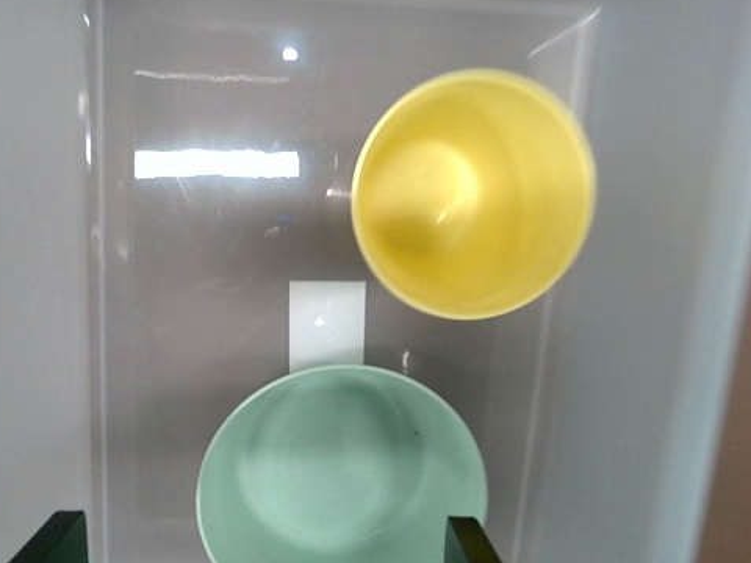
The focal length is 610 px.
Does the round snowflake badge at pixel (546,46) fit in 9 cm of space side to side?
No round snowflake badge in view, so I can't say.
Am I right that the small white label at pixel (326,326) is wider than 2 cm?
yep
